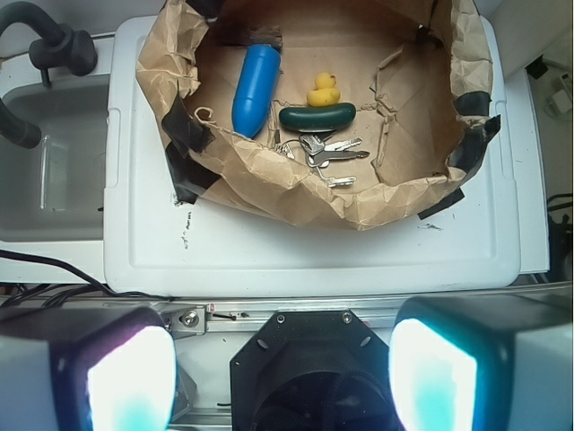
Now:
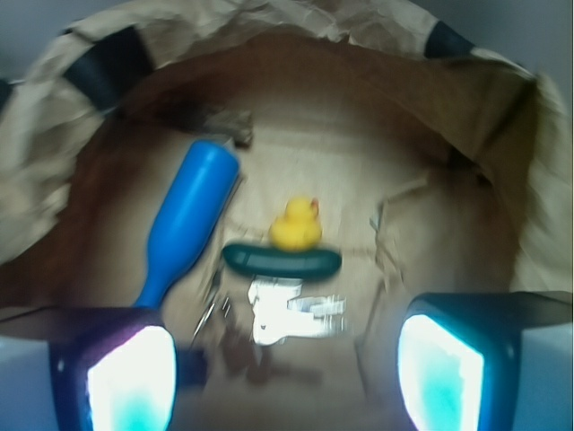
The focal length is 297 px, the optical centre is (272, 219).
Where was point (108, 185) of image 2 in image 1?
hidden
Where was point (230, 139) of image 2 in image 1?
[270, 44]
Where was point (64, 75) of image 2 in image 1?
[186, 1]
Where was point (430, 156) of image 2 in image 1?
[403, 39]
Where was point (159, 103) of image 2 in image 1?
[216, 29]
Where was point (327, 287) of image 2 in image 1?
[349, 132]
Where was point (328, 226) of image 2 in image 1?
[343, 93]
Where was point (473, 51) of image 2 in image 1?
out of view
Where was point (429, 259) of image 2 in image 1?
[411, 104]
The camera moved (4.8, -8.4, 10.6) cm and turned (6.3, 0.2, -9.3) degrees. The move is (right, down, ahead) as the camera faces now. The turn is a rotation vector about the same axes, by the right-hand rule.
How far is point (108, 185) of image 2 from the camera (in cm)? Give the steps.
In image 1: hidden, so can't triangulate
Depth ≈ 19.8 cm
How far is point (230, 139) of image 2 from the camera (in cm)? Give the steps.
In image 1: (270, 44)
Lens distortion: small
With the camera's turn undone = (270, 44) rotated by (-6.3, -0.2, 9.3) degrees = (293, 87)
Parallax in x = 293 - 230 = 63 px
Pixels from centre = 293 - 272 = 21 px
Depth = (focal length × move right - pixels from centre × move ahead) / parallax = (297 × 4.8 - 21 × 10.6) / 63 = (1425.6 - 222.6) / 63 = 1203 / 63 = 19.1 cm
